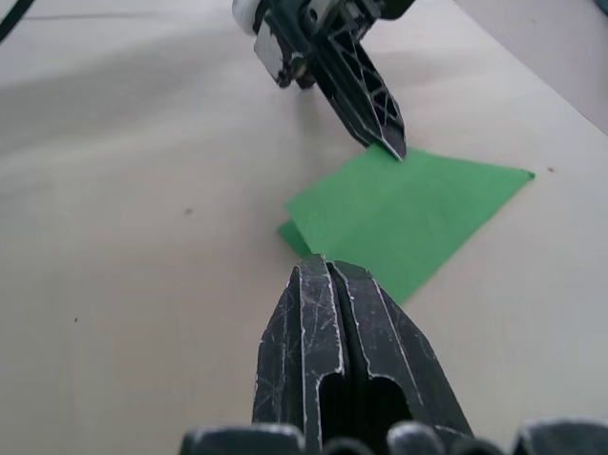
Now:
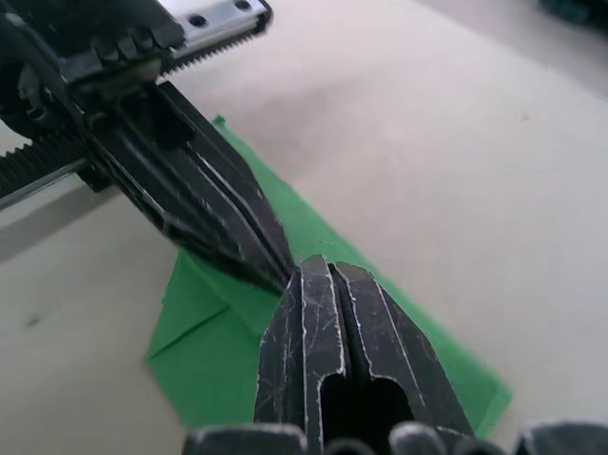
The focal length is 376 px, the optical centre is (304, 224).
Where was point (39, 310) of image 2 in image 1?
[192, 202]
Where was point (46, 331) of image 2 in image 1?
[193, 213]
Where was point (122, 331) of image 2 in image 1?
[230, 226]
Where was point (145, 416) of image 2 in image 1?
[230, 270]
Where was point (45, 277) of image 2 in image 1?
[198, 185]
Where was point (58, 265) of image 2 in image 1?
[206, 181]
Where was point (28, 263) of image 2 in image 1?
[191, 175]
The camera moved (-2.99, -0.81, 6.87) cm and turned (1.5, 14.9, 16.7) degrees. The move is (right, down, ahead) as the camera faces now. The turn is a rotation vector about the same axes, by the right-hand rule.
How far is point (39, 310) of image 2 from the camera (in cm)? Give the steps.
In image 1: (192, 202)
Lens distortion: small
Corrected for the turn = (192, 202) rotated by (-1.5, -14.9, -16.7) degrees = (75, 262)
Shift in y = 262 - 310 = -48 px
Pixels from centre = 262 - 224 = 38 px
Depth = (focal length · move down - pixels from centre · move ahead) / shift = (376 · (-0.81) - 38 · 6.87) / (-48) = (-304.56 - 261.06) / (-48) = -565.62 / (-48) = 11.8 cm
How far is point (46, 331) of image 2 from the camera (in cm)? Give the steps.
In image 1: (193, 213)
Lens distortion: small
Corrected for the turn = (193, 213) rotated by (-1.5, -14.9, -16.7) degrees = (80, 274)
Shift in y = 274 - 331 = -57 px
Pixels from centre = 274 - 224 = 50 px
Depth = (focal length · move down - pixels from centre · move ahead) / shift = (376 · (-0.81) - 50 · 6.87) / (-57) = (-304.56 - 343.5) / (-57) = -648.06 / (-57) = 11.4 cm
